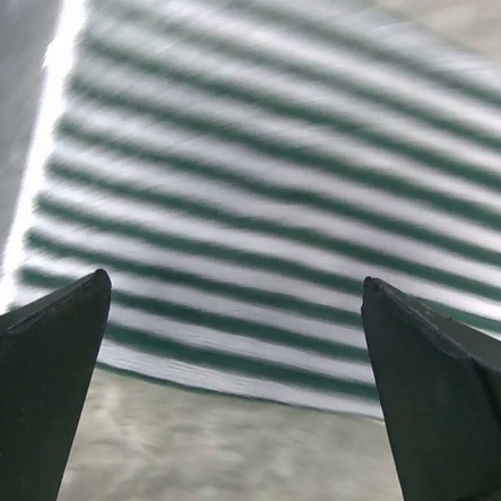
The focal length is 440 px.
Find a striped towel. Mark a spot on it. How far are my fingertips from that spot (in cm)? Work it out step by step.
Where the fingertips would meet: at (234, 285), depth ≈ 14.9 cm
Striped towel: at (257, 144), depth ≈ 20.3 cm
Ahead = object depth − fingertip depth = 20.3 − 14.9 = 5.4 cm
Right of the fingertips ≈ 0.8 cm
Down from the fingertips ≈ -5.8 cm
Distance = √(ahead² + right² + down²) = √(5.4² + 0.8² + (-5.8)²) = 8.0 cm
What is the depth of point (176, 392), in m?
0.225
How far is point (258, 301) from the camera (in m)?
0.220
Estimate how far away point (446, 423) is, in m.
0.085
